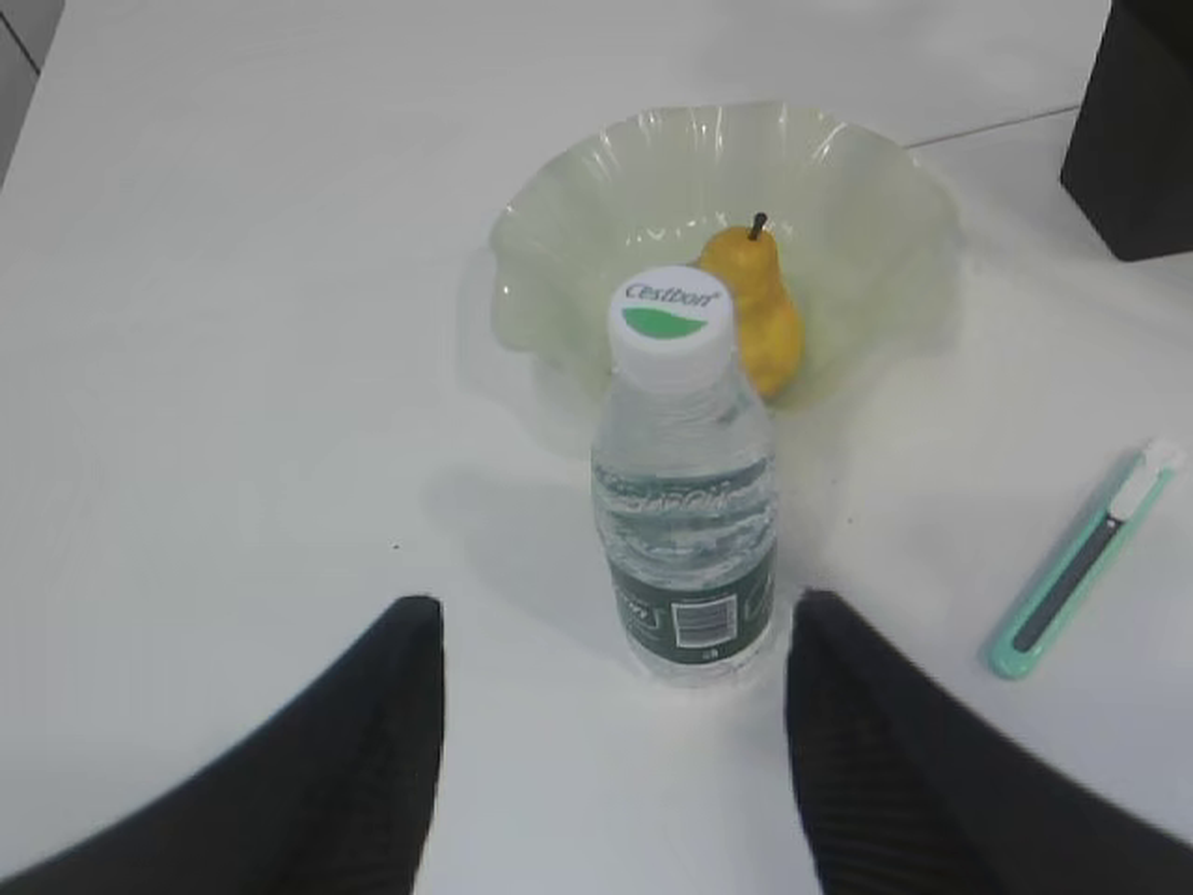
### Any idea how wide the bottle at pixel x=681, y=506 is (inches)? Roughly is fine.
2

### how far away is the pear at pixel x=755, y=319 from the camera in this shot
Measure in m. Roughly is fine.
0.39

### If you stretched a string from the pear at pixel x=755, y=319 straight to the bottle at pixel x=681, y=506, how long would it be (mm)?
151

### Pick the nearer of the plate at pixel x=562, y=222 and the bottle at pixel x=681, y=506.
bottle

